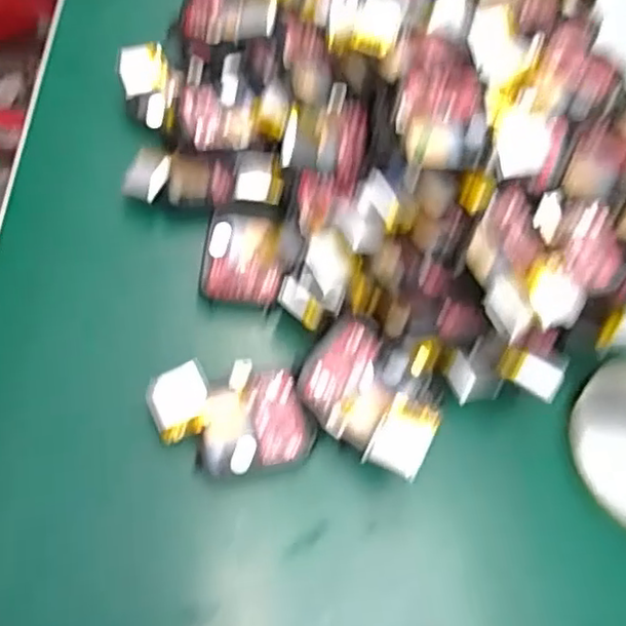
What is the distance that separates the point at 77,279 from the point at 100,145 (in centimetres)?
7.2

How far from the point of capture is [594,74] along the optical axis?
0.304 metres

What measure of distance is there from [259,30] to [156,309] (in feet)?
0.476

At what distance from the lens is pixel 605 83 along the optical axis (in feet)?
0.997

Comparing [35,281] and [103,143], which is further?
[103,143]

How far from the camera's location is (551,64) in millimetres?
299

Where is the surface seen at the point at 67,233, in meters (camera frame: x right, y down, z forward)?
(-0.114, -0.037, 0.306)

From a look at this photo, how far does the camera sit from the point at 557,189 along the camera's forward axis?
289 mm

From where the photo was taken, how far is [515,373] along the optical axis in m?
0.263

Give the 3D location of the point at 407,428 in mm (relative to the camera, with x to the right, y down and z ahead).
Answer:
(33, 40, 255)

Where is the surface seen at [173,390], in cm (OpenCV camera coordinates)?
(-5.3, 2.8, 25.9)

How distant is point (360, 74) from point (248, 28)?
6.6 centimetres

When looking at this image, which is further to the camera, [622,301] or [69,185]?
[69,185]

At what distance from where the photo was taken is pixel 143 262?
306 millimetres

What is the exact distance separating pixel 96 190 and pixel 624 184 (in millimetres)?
232

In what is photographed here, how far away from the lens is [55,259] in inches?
11.77

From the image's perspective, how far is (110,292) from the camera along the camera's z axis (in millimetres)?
298

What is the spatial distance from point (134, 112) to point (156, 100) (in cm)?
1.2

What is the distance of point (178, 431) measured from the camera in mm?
261

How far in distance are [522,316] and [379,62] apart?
128mm
